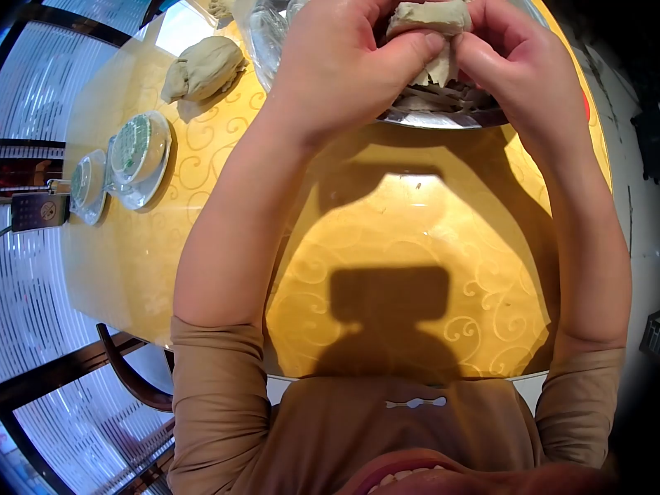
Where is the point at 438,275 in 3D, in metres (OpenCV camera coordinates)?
(0.104, 0.026, 0.227)

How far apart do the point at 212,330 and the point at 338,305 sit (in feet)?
0.41

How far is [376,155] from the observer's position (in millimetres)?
227

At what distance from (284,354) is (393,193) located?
211 millimetres

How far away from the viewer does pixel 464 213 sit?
0.703ft

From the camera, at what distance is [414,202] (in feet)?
0.74

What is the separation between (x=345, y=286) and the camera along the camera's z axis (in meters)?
0.25

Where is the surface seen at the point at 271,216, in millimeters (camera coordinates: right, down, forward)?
(-37, -20, 158)

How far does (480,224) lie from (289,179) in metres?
0.18

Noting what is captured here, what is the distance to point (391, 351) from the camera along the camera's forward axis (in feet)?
0.80

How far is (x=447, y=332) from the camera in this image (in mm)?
229

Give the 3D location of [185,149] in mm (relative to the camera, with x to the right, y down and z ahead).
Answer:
(-188, -130, 274)

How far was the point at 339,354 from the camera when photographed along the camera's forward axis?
25.7cm

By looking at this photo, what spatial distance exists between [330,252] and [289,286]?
57 millimetres

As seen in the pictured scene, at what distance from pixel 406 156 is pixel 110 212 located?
48.3 cm

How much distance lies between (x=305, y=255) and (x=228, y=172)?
5.24 inches

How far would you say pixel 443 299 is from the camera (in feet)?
0.74

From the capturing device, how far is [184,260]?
179 mm
